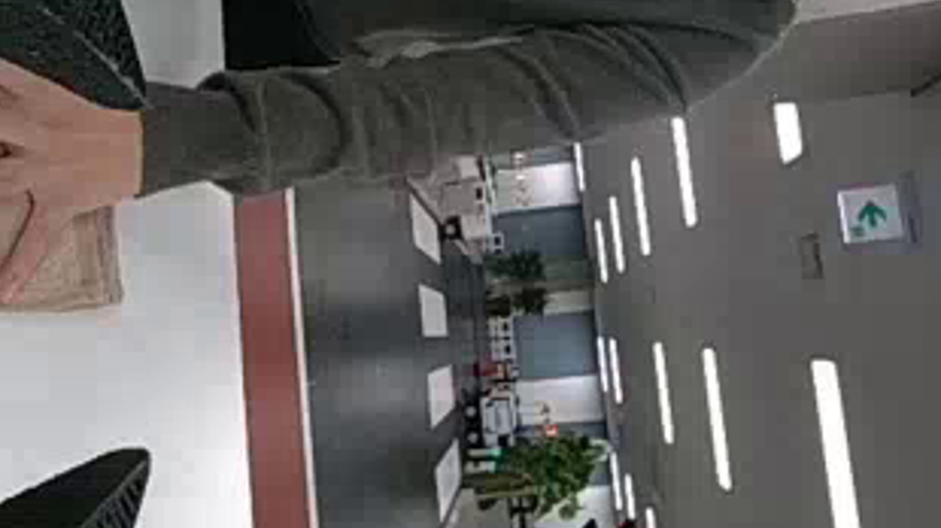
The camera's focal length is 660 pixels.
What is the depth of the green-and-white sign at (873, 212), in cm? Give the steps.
Real size ~ 23.1 cm
Endpoints: (872, 187), (875, 242)
Apparent size = sqrt((875 - 872)**2 + (242 - 187)**2) = 55 px
Distance = focal length * real size / apparent size = 660 * 23.1 / 55 = 277.2 cm
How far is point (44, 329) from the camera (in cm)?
37.0
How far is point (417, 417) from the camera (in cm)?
603.0
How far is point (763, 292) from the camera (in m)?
4.61
